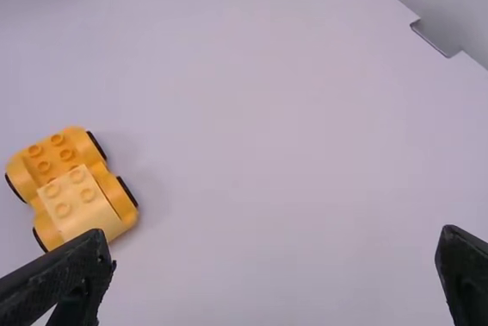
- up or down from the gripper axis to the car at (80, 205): down
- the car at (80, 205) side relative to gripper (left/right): left
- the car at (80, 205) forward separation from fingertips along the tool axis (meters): 0.095
